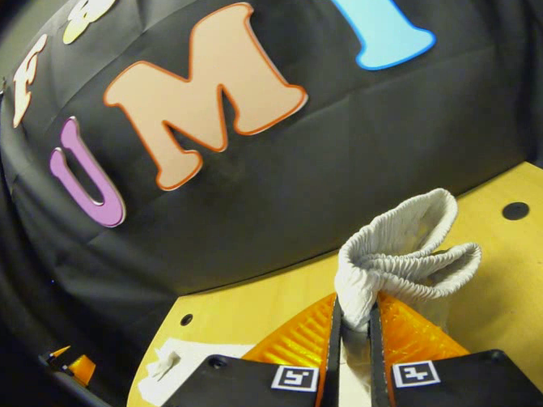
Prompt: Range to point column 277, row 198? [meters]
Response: 0.440 meters

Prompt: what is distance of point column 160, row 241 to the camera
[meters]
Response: 0.580 meters

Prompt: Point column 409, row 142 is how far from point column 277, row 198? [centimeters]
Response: 24.1 centimeters

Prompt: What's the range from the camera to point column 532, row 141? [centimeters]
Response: 28.1 centimeters

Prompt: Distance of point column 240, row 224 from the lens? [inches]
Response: 19.2 inches

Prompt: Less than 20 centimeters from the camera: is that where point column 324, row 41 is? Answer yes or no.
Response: no

